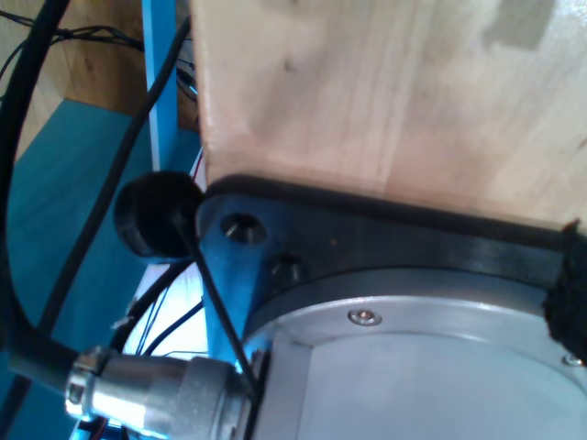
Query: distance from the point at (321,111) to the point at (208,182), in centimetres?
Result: Roughly 3.5 cm.
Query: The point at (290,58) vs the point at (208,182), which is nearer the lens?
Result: The point at (290,58).
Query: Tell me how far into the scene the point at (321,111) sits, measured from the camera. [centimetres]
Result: Roughly 11.2 cm.
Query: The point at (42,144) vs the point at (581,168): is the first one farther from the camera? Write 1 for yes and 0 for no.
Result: 1
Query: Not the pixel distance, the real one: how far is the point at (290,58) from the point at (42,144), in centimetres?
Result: Roughly 104.0 cm.
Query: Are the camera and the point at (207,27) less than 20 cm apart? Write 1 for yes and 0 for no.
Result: 1
